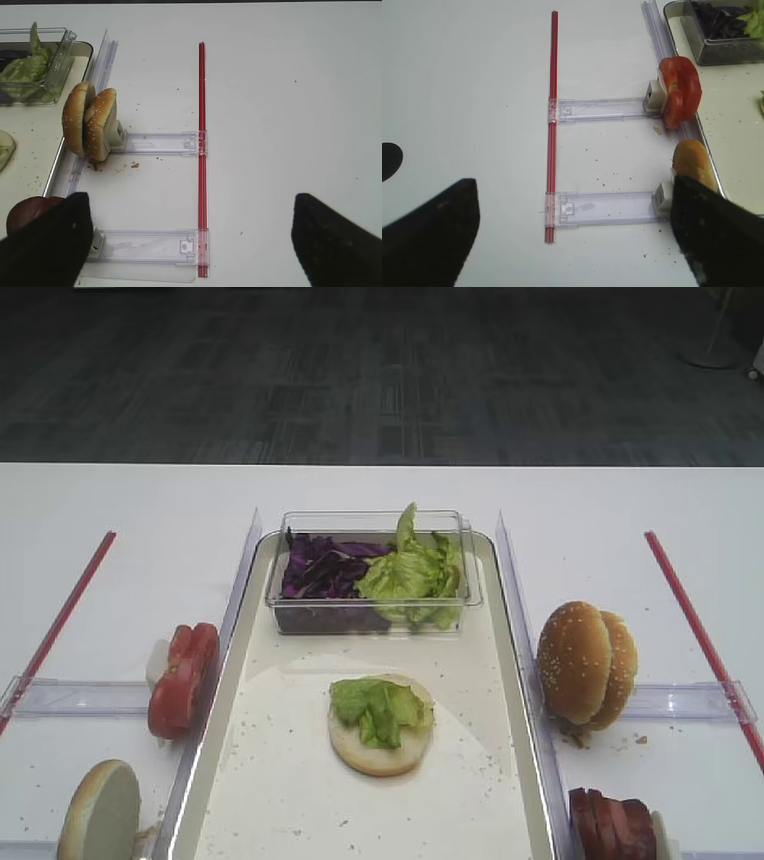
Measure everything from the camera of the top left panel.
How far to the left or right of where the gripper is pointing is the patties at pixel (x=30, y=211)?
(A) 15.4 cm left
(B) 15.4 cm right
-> (A) 15.4 cm left
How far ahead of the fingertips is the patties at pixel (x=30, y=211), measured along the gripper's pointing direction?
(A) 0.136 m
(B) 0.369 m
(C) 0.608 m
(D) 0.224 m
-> (A) 0.136 m
